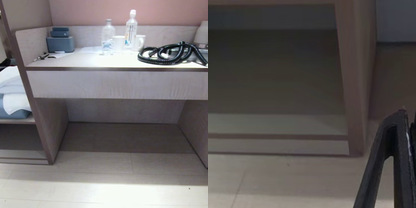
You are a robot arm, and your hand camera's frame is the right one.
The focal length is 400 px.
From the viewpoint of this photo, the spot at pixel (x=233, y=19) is 53.7 inches away.
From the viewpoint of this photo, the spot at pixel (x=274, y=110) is 41.5 inches away.
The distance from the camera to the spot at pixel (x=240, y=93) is 44.3 inches.
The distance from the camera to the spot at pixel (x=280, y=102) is 42.4 inches.
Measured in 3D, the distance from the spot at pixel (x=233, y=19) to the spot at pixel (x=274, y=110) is 17.7 inches.
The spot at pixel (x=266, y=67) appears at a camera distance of 47.2 inches.
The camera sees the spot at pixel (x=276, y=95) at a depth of 43.2 inches.
